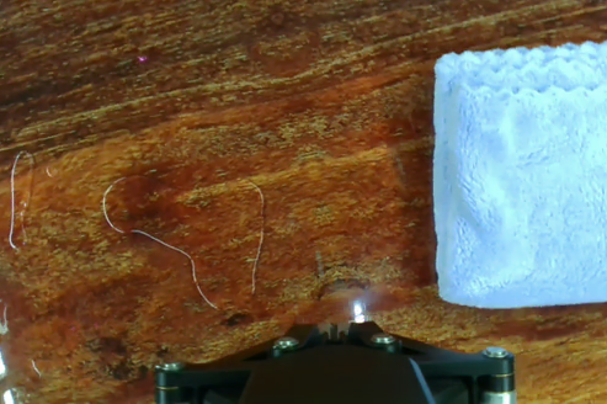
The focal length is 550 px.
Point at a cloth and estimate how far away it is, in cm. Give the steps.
Pixel: (562, 207)
Opposite edges: (552, 49), (566, 303)
Apparent size = √((566 - 552)² + (303 - 49)²) = 254 px
Physical size ≈ 15.7 cm
Depth = focal length · physical size / apparent size = 550 · 15.7 / 254 = 34.0 cm
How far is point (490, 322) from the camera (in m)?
0.379
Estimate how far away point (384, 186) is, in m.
0.372
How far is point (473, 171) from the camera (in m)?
0.322
